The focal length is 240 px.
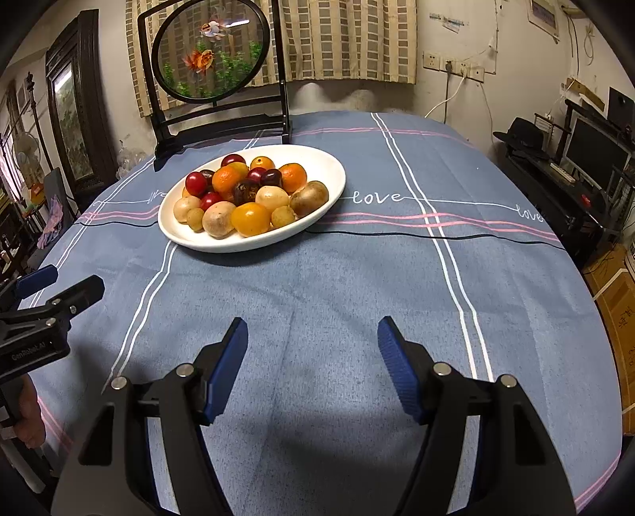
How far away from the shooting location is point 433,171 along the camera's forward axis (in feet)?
1.120

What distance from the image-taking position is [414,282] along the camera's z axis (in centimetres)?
20.7

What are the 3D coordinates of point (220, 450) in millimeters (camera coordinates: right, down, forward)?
(-63, 129, 118)

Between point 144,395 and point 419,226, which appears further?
point 419,226

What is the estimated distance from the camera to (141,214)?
0.337m

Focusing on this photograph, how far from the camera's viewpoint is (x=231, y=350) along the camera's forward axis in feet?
0.297

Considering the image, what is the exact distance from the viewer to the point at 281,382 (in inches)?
6.13

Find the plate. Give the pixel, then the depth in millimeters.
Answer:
(254, 244), 224 millimeters

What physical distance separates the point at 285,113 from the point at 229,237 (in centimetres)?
37.4

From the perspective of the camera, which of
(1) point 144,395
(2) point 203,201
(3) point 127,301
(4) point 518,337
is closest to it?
(1) point 144,395

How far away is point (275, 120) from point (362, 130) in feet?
0.672

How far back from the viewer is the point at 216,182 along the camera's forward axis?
0.916 ft

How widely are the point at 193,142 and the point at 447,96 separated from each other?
3.686 ft

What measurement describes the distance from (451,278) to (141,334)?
0.302m

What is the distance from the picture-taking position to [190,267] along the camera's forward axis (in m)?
0.239

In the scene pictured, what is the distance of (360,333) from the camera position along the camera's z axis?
0.179 meters

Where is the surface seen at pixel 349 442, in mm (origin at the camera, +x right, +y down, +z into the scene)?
(22, 117, 123)

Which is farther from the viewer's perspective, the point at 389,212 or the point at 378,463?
the point at 389,212
